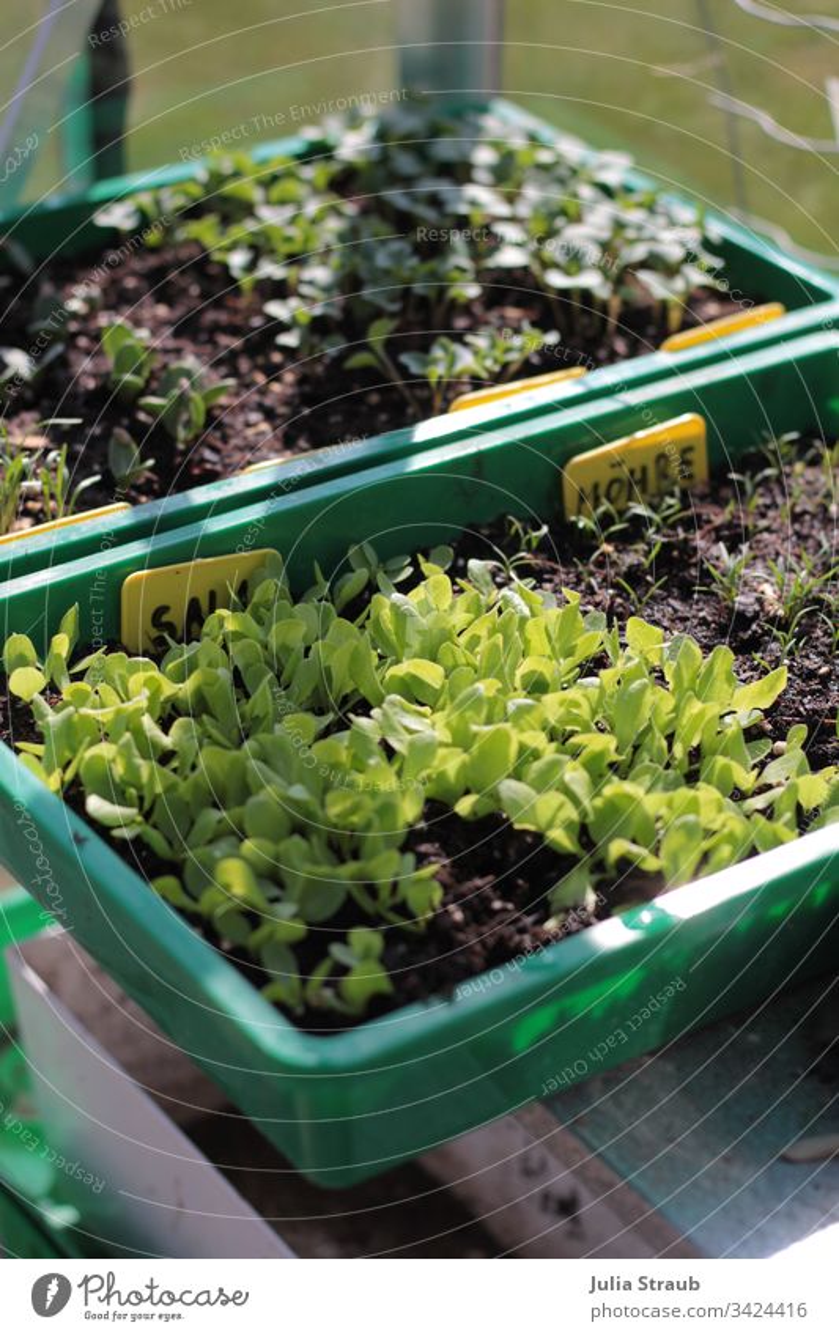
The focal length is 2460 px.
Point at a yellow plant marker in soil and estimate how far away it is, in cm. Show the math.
Location: (183, 597)
Endpoints: (121, 628), (273, 553)
Apparent span = √((273 - 121)² + (628 - 553)²) = 169 px
True span ≈ 5.0 cm
Depth = focal length × true span / apparent span = 2460 × 5.0 / 169 = 72.8 cm
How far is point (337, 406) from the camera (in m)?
0.84
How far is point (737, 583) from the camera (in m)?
0.76
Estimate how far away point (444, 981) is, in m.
0.62
